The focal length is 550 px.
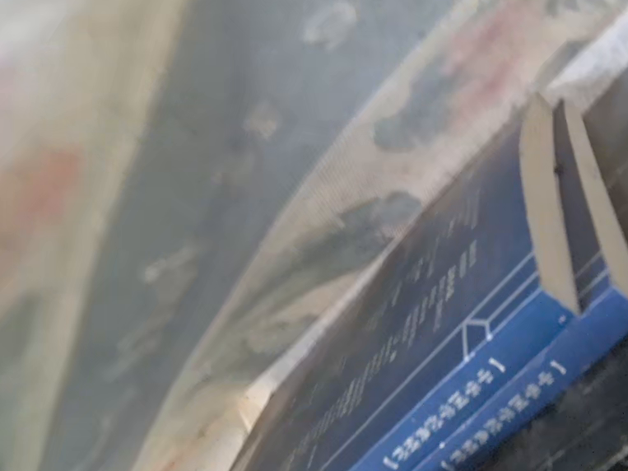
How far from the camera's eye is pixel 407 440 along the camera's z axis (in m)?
0.102

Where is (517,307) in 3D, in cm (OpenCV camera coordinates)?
(3.5, 1.2, 8.9)

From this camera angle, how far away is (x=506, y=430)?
9.5 cm

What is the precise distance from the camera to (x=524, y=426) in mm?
92

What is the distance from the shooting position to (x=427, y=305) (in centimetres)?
13.4

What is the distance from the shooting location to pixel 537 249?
98 mm

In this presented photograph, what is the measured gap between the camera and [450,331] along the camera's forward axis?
0.355 ft

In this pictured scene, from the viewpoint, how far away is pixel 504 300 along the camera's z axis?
3.75 inches

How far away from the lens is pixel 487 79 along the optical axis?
16.4cm

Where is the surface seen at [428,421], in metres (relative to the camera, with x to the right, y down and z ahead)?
(0.021, 0.032, 0.100)

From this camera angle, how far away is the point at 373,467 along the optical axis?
0.106m
